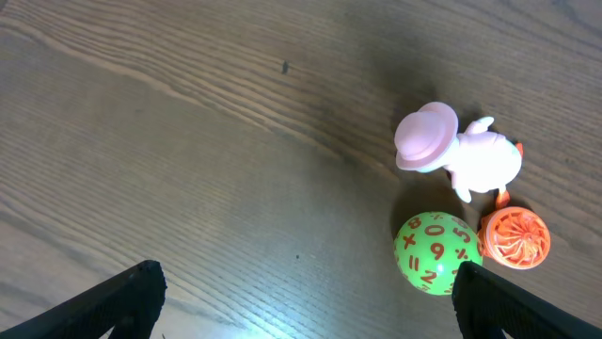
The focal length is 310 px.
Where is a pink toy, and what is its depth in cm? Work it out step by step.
Position in the image: (480, 156)
Edges: (402, 120), (513, 177)
Size in pixels = sqrt((513 - 402)**2 + (177 - 120)**2) = 125 px
True size ~ 10.3 cm
Depth = focal length * true size / size in pixels = 310 * 10.3 / 125 = 25.5 cm
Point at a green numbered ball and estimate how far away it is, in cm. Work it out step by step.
Position in the image: (435, 240)
Edges: (407, 277), (465, 222)
Size in pixels = sqrt((465 - 407)**2 + (277 - 222)**2) = 80 px
True size ~ 6.2 cm
Depth = focal length * true size / size in pixels = 310 * 6.2 / 80 = 24.0 cm
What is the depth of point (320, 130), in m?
0.31
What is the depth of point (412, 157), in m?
0.26
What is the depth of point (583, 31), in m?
0.32
